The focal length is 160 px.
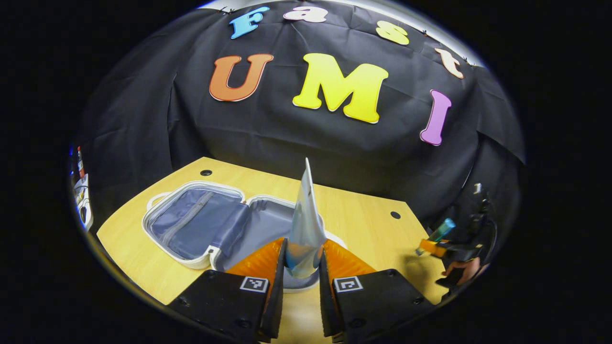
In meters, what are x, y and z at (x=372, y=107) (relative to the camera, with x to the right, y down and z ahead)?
(0.261, -0.293, 0.495)

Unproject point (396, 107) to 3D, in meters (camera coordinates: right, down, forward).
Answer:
(0.366, -0.303, 0.474)

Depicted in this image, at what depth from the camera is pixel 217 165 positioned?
629mm

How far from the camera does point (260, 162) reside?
66.2 centimetres

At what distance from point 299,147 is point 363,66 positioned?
1.582 feet

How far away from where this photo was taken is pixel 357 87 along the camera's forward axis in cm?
47.2

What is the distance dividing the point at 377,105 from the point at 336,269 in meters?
0.612

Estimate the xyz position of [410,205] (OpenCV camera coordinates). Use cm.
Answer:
(55.2, 19.0, 64.5)

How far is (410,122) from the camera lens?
0.486 meters

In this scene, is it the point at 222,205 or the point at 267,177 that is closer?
the point at 222,205

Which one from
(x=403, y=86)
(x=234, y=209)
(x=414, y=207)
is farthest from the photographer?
(x=414, y=207)

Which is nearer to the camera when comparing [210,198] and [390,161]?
[210,198]

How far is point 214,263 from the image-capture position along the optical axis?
0.182m

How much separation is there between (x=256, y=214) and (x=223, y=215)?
0.099 metres

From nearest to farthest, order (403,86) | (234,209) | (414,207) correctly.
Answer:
(234,209)
(403,86)
(414,207)

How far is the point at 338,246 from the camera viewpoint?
11.6cm

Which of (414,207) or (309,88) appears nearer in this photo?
(309,88)

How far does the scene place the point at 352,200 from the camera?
0.597 m

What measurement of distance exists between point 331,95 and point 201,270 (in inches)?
28.06

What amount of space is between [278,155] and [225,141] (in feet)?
0.903

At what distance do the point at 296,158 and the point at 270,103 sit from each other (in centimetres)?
28.2

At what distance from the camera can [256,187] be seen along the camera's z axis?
0.553 metres

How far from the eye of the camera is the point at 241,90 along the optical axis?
52.7 centimetres
